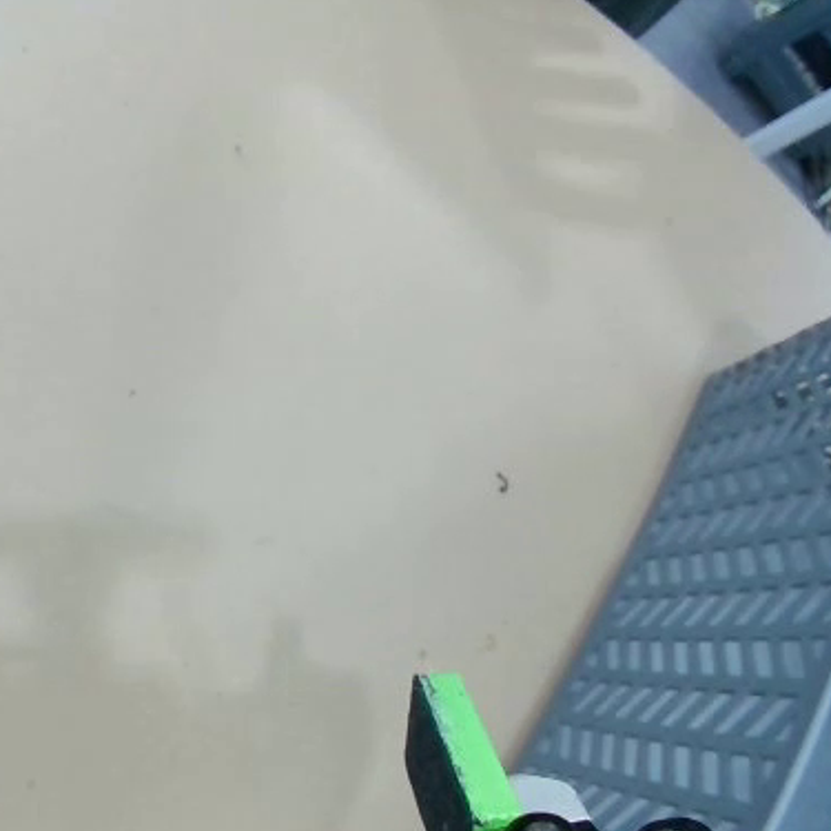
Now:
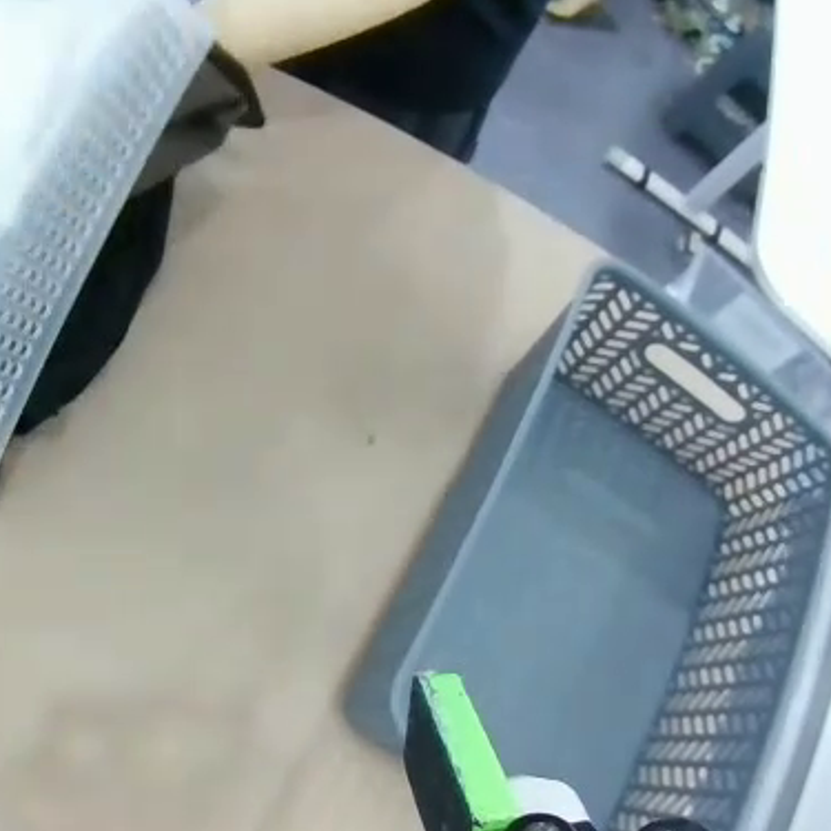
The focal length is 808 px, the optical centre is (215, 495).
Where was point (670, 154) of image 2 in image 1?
[725, 95]
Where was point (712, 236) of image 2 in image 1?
hidden
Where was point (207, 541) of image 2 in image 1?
[195, 668]
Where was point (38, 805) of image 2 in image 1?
out of view
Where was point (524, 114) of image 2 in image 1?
hidden
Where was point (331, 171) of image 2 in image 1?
[451, 5]
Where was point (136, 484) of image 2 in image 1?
[65, 546]
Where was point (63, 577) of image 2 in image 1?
out of view
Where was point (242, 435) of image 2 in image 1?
[278, 459]
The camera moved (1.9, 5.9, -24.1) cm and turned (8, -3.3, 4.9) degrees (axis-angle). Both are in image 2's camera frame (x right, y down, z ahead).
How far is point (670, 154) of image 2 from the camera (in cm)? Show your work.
Same point in image 1: (725, 95)
Lens distortion: too large to triangulate
Depth ≈ 181.6 cm
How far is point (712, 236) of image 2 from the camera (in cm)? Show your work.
Same point in image 1: hidden, so can't triangulate
Depth ≈ 171.0 cm
